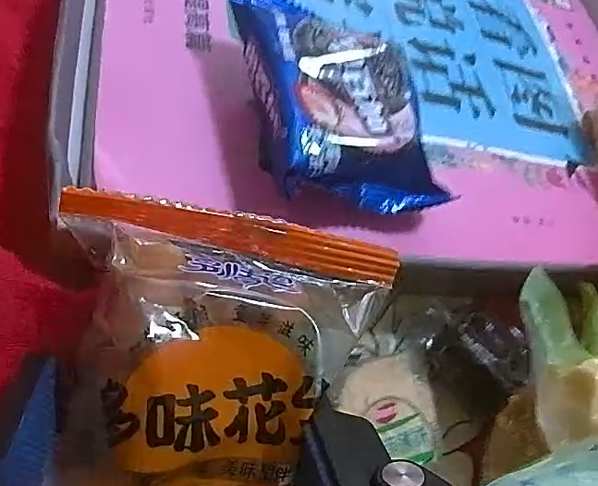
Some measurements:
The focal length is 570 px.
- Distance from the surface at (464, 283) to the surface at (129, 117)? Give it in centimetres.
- It's about 11.1 centimetres.
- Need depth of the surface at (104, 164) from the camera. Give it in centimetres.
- 15.3 centimetres.
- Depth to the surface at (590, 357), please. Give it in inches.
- That's 5.6 inches.
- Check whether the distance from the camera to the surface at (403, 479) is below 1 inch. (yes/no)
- no
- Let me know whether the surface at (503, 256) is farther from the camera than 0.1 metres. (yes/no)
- yes
